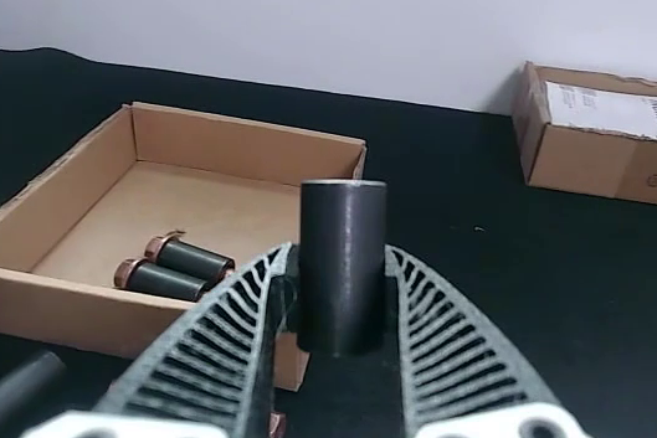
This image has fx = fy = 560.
how far away is the loose sleeve at (13, 391) from the camera in this shot
Measure in centimetres.
=> 23.1 centimeters.
How much length does the black sleeve at (342, 225) have, in centimetres?
=> 3.7 centimeters.
More than 3 centimeters wide: is that true of the black sleeve at (342, 225)? Reply YES or NO.
=> NO.
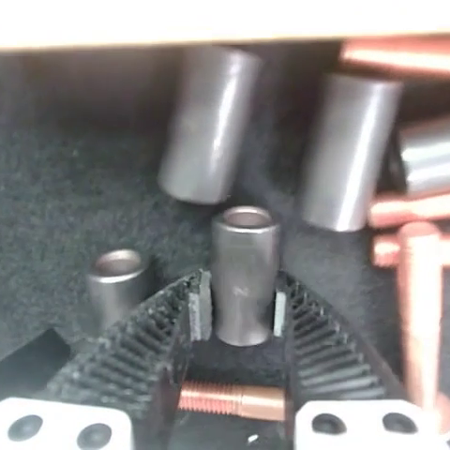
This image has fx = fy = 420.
how far away is the upright sleeve from the camera in this shot
Measure in centimetres.
=> 11.0 centimeters.
How much length does the upright sleeve have, in centimetres?
=> 4.1 centimeters.
